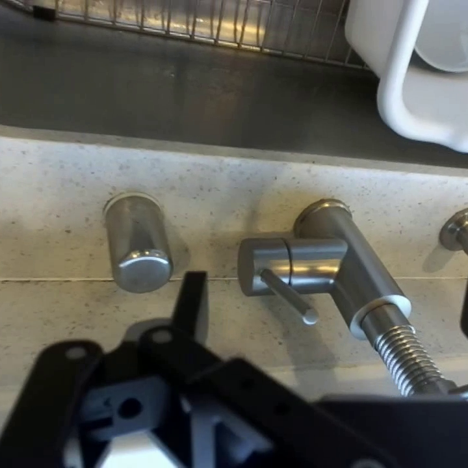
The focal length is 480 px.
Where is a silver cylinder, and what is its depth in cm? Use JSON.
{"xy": [138, 244], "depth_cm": 32.5}
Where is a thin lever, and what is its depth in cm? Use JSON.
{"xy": [280, 288], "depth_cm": 31.4}
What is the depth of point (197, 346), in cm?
11.2
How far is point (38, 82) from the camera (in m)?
0.384
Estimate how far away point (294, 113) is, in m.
0.461
